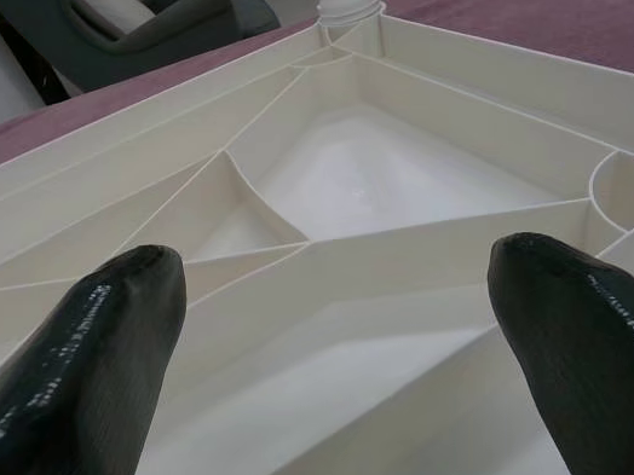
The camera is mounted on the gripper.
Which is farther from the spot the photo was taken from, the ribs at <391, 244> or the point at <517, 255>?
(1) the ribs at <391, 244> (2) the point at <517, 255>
1
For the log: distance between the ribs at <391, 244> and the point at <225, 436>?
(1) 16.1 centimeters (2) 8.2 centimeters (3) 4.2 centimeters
2
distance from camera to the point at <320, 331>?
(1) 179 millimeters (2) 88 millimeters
1
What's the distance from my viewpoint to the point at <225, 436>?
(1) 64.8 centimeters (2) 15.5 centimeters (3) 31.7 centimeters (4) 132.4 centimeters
2
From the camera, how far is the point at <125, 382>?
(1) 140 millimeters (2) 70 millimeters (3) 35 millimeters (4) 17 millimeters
2
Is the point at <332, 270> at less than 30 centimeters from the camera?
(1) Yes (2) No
1
